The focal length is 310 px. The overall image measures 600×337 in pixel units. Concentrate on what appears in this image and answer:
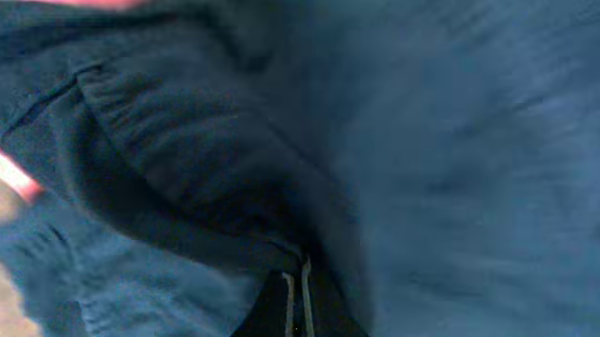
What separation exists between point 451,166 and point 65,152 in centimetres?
17.5

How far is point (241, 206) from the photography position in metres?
0.142

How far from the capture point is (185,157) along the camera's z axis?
5.48 inches

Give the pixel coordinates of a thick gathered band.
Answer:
(166, 148)

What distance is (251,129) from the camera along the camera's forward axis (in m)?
0.140

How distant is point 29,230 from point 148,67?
100 mm

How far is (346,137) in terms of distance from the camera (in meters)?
0.139

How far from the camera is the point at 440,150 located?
140mm

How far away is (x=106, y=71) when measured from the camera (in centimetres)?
13.8

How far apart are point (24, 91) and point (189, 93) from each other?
7.8 cm

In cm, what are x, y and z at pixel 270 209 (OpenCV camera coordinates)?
(-1.3, 1.9, 14.1)

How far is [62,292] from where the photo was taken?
0.481ft

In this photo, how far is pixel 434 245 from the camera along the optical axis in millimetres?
142

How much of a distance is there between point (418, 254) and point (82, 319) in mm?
161

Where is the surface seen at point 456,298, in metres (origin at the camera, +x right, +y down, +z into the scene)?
(0.072, 0.059, 0.142)
